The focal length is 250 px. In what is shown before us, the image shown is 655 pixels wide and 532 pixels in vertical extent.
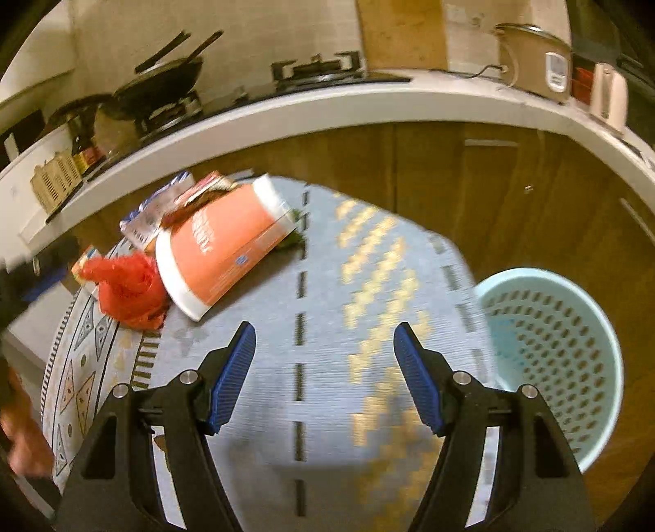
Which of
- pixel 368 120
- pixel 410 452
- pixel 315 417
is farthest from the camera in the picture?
pixel 368 120

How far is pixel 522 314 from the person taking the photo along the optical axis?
28.4 cm

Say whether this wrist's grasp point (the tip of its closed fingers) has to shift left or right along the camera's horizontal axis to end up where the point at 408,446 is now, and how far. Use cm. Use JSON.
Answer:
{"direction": "right", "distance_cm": 4.7}

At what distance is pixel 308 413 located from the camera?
0.139 meters

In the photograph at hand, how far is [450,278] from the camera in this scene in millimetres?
195

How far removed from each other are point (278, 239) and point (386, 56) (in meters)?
0.853

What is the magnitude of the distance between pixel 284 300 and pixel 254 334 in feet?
0.276

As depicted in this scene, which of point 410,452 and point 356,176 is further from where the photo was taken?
point 356,176

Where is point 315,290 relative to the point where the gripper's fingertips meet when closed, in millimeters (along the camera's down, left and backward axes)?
(-17, 10, -72)

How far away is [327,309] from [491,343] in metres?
0.131

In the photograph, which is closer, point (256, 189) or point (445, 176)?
point (256, 189)

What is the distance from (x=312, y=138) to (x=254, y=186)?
21.1cm

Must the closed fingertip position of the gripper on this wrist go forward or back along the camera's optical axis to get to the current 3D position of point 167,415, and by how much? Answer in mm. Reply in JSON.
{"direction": "back", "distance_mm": 75}

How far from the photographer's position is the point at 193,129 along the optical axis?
307mm

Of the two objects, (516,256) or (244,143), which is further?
(516,256)

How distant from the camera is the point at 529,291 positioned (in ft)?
0.849

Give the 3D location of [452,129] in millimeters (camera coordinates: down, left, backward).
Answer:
(-230, -212, -340)

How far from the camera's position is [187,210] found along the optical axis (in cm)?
19.3

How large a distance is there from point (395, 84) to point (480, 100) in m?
0.144

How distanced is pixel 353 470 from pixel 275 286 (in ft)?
0.506

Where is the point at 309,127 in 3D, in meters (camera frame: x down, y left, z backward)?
(-0.195, 0.023, -0.316)

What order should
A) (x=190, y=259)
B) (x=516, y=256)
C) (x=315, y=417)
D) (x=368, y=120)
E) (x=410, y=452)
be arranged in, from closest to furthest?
(x=410, y=452) → (x=315, y=417) → (x=190, y=259) → (x=368, y=120) → (x=516, y=256)

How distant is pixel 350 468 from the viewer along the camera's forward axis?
0.365 ft

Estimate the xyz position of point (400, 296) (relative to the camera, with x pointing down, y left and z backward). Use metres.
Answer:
(0.023, -0.056, -0.187)

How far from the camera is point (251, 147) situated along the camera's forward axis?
0.336 meters

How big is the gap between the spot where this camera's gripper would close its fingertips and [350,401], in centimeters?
5.0

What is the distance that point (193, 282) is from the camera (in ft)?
0.589
